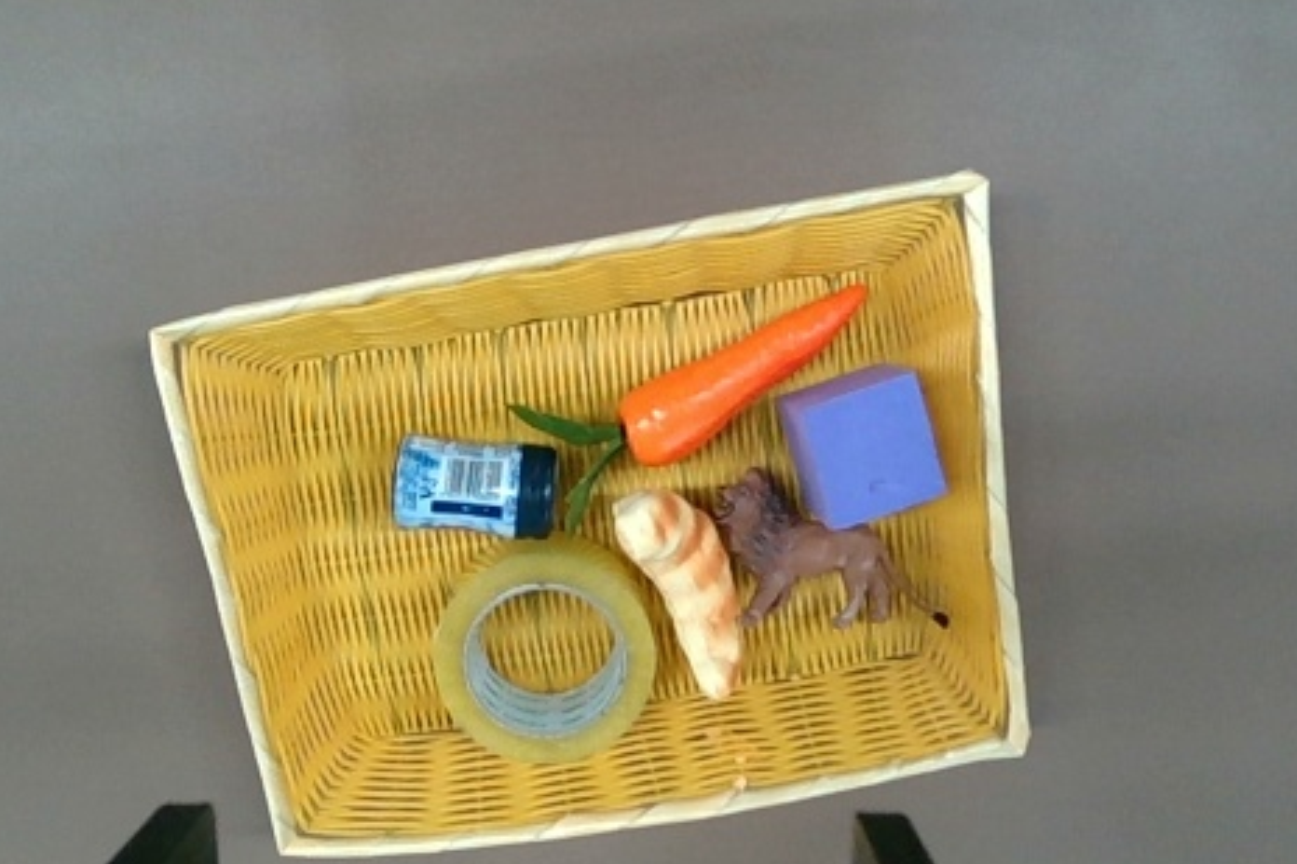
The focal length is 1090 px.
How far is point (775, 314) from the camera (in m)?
0.562
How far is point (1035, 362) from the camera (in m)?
0.571
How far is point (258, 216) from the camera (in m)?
0.551
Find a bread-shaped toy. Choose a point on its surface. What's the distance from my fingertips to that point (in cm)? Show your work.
Where the fingertips would meet: at (545, 837), depth ≈ 16.4 cm
Bread-shaped toy: at (686, 591), depth ≈ 53.8 cm
Ahead = object depth - fingertip depth = 53.8 - 16.4 = 37.4 cm
Right of the fingertips ≈ 4.6 cm
Down from the fingertips ≈ 1.4 cm
Total distance = √(ahead² + right² + down²) = √(37.4² + 4.6² + 1.4²) = 37.7 cm
